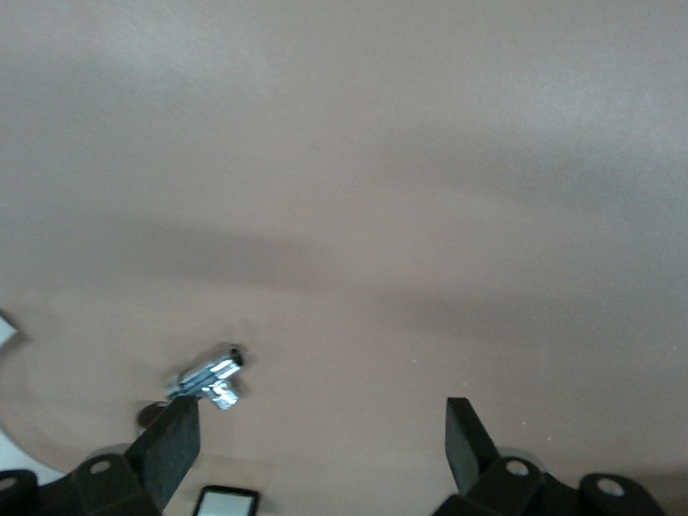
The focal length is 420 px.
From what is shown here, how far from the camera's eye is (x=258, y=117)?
251 millimetres

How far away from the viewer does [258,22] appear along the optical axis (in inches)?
9.22

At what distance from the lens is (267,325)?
0.980 ft

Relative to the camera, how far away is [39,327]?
1.019ft

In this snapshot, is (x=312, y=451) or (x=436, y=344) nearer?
(x=436, y=344)

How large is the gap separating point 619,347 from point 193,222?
305mm

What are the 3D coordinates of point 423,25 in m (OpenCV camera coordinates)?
(0.044, -0.128, 0.230)

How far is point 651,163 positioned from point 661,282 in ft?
0.265

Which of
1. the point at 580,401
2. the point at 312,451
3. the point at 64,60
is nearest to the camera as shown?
the point at 64,60

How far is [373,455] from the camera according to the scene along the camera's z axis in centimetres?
33.4

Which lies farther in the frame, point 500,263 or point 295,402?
point 295,402

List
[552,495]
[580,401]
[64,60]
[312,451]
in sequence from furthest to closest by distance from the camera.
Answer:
[312,451] → [580,401] → [64,60] → [552,495]

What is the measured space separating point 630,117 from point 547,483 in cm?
22.4

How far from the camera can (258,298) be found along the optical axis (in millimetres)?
292

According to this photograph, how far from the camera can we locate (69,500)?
9.9cm

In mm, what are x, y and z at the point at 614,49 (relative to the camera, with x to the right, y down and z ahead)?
(149, -115, 228)

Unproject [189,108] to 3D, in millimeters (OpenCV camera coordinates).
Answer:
(-92, -89, 252)

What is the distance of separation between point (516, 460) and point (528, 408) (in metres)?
0.232

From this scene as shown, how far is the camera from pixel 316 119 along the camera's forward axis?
0.250 metres

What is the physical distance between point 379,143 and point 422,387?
179 millimetres

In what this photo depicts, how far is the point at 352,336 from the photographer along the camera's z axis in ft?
0.978

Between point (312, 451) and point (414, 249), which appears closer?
point (414, 249)

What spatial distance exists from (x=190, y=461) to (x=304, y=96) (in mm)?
196
